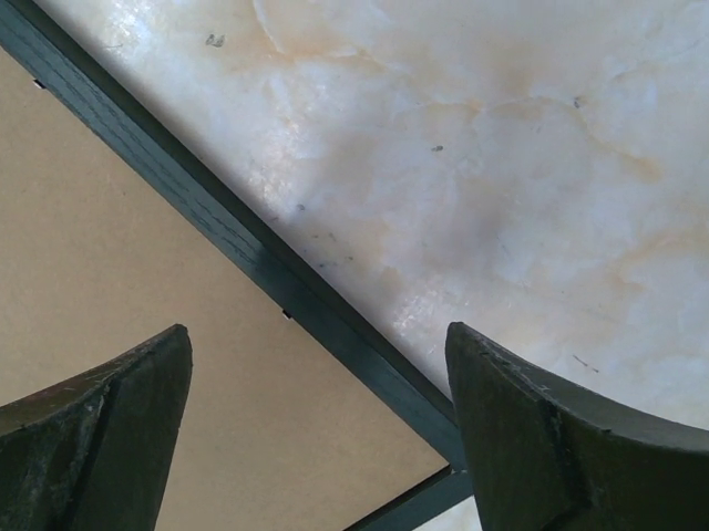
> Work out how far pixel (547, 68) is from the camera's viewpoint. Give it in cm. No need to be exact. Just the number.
16
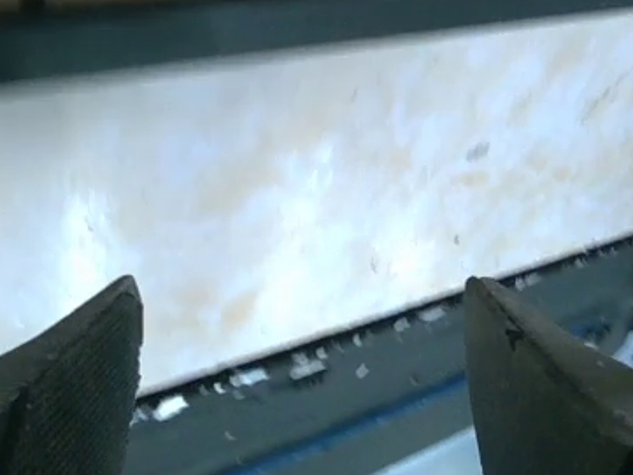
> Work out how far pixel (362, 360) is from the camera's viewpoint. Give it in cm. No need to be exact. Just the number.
33
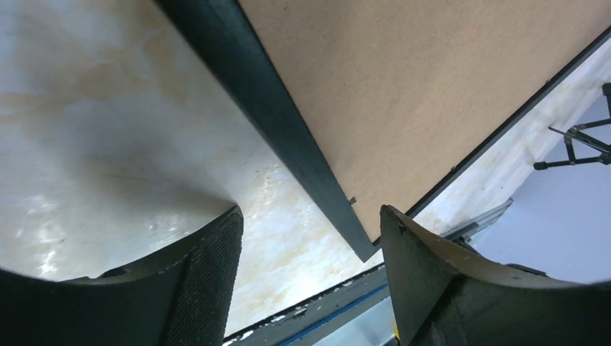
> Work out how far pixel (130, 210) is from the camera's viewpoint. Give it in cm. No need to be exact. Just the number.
11
